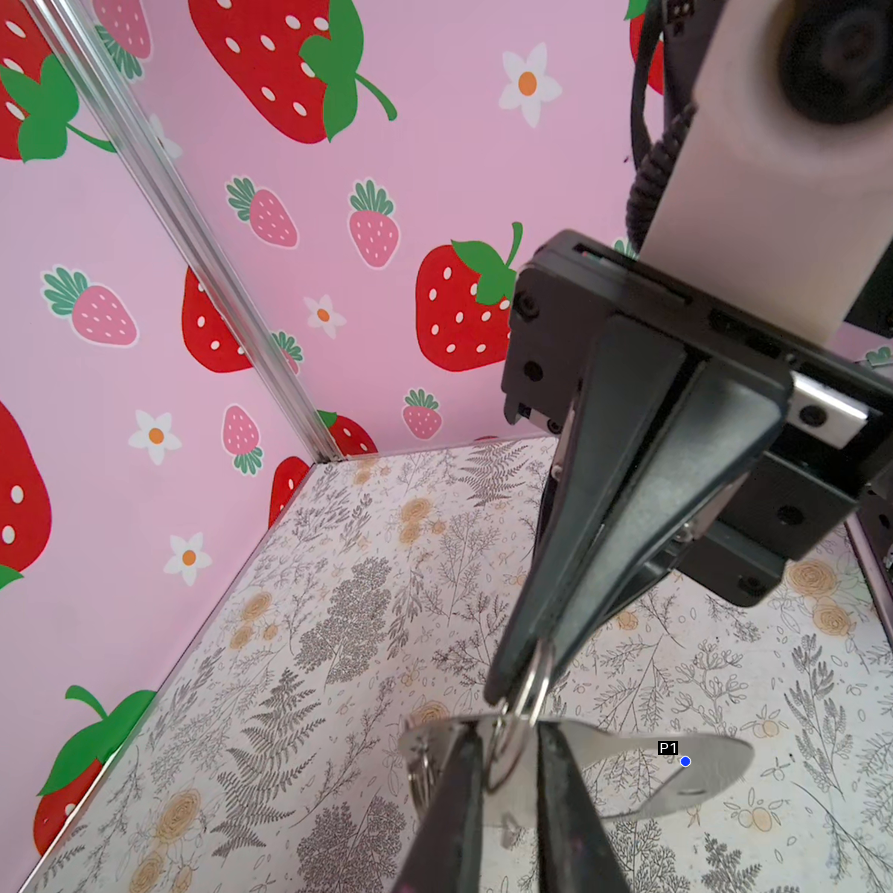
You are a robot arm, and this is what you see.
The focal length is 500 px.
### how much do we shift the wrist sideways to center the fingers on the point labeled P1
Right: 0.13 m

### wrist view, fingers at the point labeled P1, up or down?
Down

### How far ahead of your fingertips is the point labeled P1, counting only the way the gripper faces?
0.17 m

